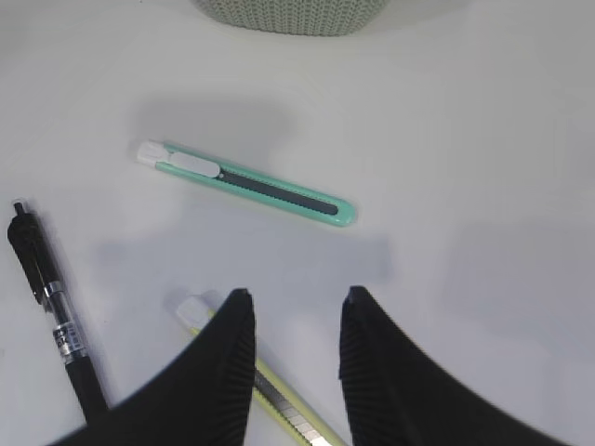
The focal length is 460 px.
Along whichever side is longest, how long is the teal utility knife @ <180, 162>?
12.9 cm.
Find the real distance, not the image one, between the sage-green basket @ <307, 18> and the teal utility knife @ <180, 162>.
11.3 cm.
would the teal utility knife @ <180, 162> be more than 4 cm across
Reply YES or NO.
NO.
